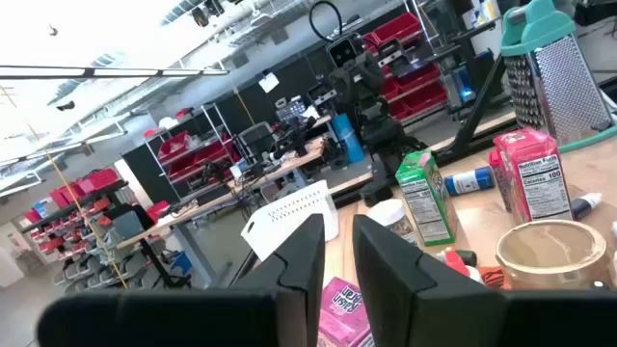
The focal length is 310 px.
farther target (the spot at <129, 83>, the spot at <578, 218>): the spot at <129, 83>
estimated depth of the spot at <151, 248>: 9.2 feet
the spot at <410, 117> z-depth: 13.2 feet
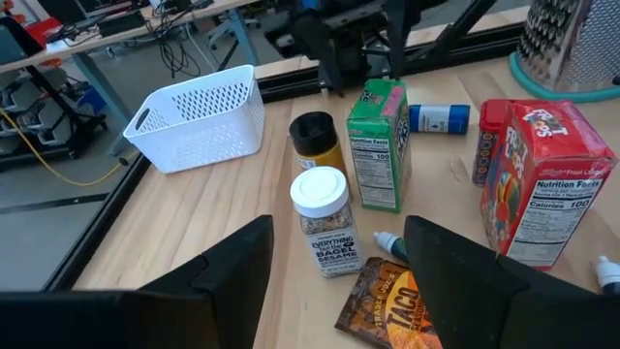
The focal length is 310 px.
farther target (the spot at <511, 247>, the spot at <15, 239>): the spot at <15, 239>
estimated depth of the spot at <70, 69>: 9.0 feet
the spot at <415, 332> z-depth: 0.8 feet
